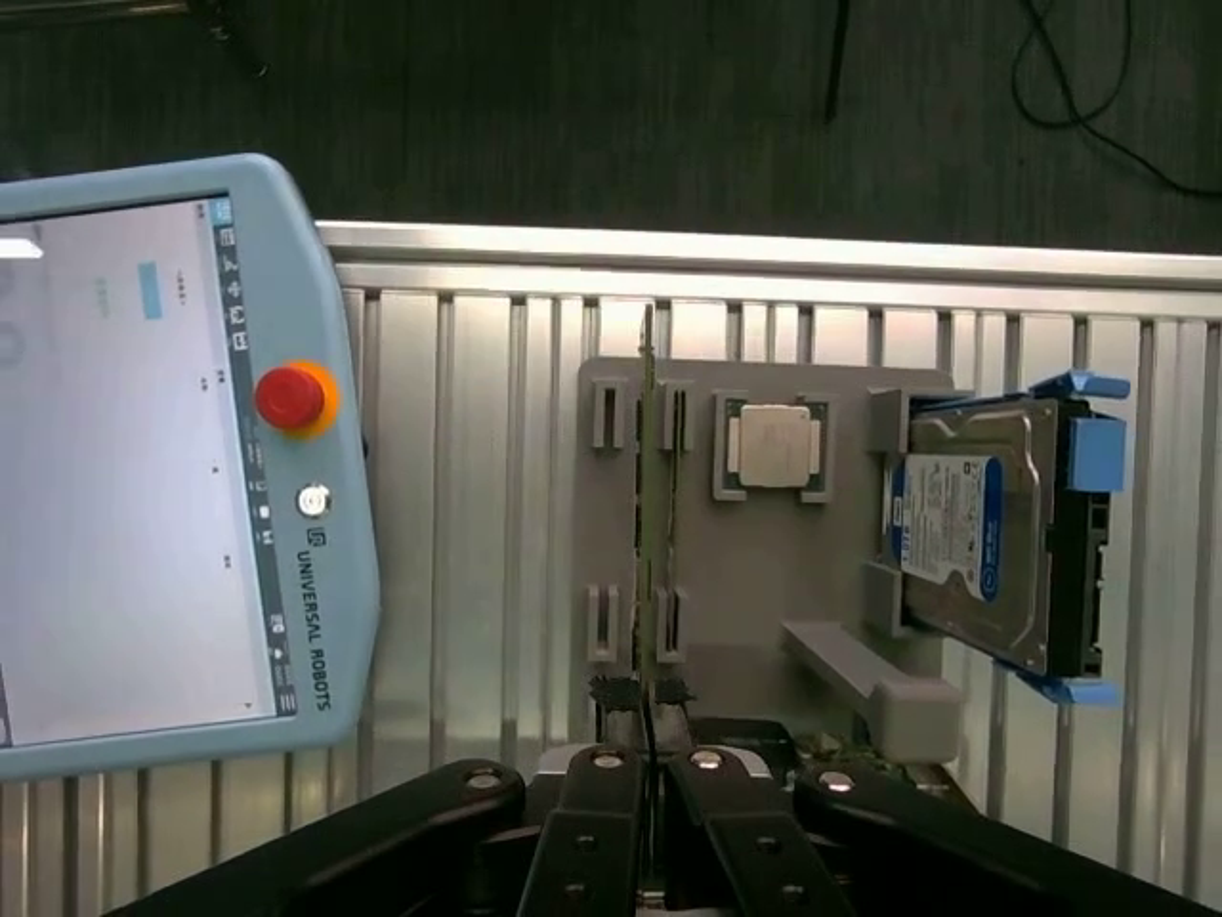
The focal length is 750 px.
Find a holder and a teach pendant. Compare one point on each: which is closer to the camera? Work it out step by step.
Holder: pixel (736, 575), depth ≈ 41.2 cm
Teach pendant: pixel (155, 461), depth ≈ 37.2 cm
Comparison: 37.2 < 41.2
Closer: teach pendant
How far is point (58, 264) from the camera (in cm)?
37.1
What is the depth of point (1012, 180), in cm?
129.8
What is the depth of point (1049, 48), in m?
1.306
